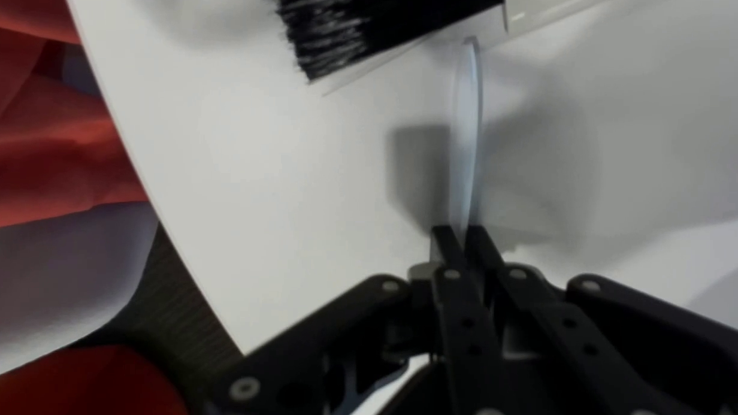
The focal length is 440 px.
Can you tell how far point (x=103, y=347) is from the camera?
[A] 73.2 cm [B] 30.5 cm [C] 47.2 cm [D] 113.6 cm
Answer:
[D]
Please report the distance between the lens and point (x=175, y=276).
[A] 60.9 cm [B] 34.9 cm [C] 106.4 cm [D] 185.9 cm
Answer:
[C]
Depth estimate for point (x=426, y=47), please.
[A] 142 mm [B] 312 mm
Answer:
[A]
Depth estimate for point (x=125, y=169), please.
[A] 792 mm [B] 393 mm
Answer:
[B]
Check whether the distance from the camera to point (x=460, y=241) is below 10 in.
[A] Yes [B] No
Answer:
[A]
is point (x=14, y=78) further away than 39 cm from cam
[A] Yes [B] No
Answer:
[B]
